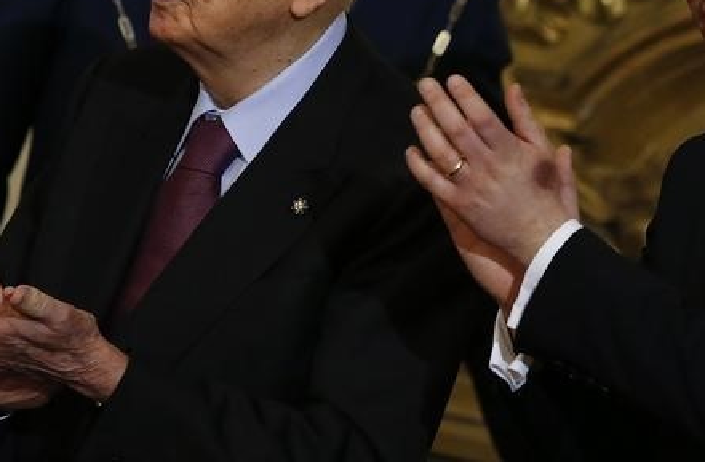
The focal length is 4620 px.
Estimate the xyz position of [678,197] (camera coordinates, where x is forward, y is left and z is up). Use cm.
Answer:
(493, -35, 4)

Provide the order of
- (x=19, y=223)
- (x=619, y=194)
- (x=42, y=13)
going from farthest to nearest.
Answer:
(x=619, y=194)
(x=42, y=13)
(x=19, y=223)

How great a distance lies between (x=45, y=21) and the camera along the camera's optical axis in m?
6.40

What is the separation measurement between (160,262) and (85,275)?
0.29ft

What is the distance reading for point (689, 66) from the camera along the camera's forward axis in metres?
7.69

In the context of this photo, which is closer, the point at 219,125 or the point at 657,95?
the point at 219,125

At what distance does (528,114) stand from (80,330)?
49 centimetres

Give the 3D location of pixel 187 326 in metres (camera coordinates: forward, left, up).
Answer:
(4.82, 0.17, -0.10)

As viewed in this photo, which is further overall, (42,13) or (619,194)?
(619,194)

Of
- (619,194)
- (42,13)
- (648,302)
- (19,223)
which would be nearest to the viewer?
(648,302)

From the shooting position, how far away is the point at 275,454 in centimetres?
462

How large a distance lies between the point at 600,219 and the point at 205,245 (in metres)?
2.76

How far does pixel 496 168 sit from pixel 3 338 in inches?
20.6

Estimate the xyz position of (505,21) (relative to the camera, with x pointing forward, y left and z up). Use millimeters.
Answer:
(7871, -261, 357)

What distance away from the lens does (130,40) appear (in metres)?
6.39

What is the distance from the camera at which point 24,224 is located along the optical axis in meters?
5.21

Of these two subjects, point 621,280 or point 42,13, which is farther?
point 42,13

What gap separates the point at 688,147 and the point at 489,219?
0.69m

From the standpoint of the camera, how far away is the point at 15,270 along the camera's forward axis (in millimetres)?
5124

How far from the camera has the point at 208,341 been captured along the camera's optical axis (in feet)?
15.8

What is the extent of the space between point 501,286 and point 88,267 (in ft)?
2.08

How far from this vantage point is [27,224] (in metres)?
5.21

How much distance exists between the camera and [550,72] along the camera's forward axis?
25.6 ft
